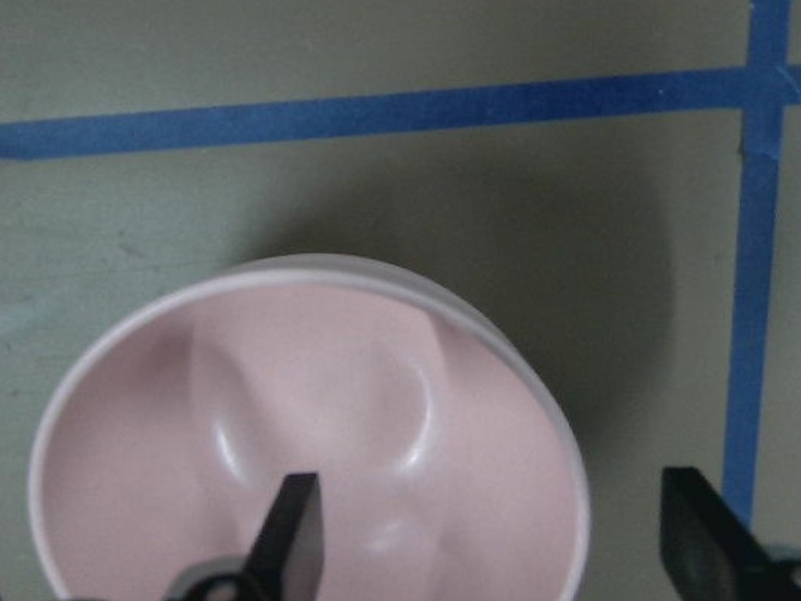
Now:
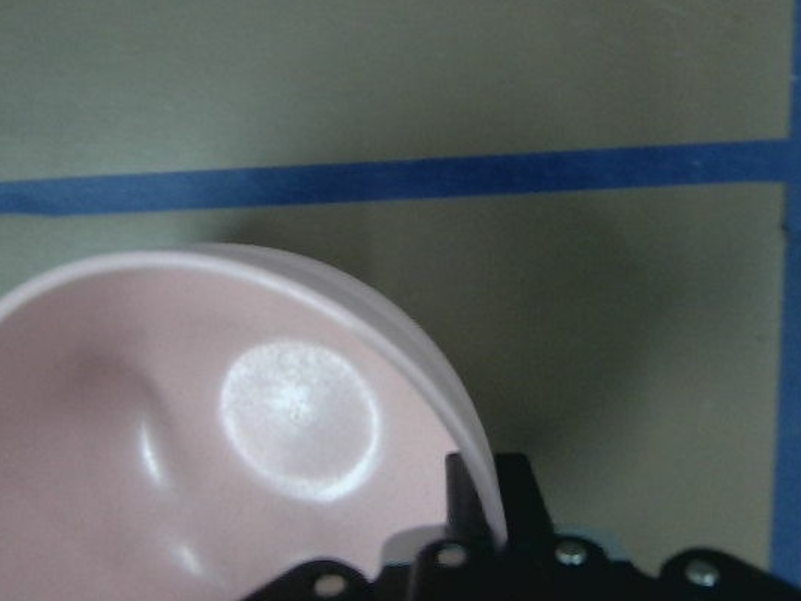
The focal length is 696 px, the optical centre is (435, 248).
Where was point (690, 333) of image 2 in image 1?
[655, 255]
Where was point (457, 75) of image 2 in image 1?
[429, 9]
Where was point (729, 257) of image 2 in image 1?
[691, 181]
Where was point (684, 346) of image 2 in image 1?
[649, 268]
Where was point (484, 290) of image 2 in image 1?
[460, 220]
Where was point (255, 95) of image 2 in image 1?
[227, 32]
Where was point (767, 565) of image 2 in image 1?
[722, 471]
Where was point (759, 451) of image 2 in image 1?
[718, 363]
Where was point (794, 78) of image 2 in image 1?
[752, 8]
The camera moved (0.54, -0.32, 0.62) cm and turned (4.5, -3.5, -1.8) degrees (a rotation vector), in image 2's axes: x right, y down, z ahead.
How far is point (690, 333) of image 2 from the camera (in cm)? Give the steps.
Match in image 1: (655, 255)
Lens distortion: small
With the camera's turn undone = (655, 255) rotated by (-4.5, 3.5, 1.8) degrees = (703, 318)
Shift in y = 318 - 333 = -15 px
Pixels from centre = 318 - 248 = 70 px
Depth = (focal length * move down - pixels from centre * move ahead) / shift = (696 * (-0.32) - 70 * 0.62) / (-15) = (-222.72 - 43.4) / (-15) = -266.12 / (-15) = 17.7 cm
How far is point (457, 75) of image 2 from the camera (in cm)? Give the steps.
Match in image 1: (429, 9)
Lens distortion: small
With the camera's turn undone = (429, 9) rotated by (-4.5, 3.5, 1.8) degrees = (478, 69)
Shift in x = 478 - 457 = 21 px
Pixels from centre = 478 - 435 = 43 px
Depth = (focal length * move right - pixels from centre * move ahead) / shift = (696 * 0.54 - 43 * 0.62) / 21 = (375.84 - 26.66) / 21 = 349.18 / 21 = 16.6 cm
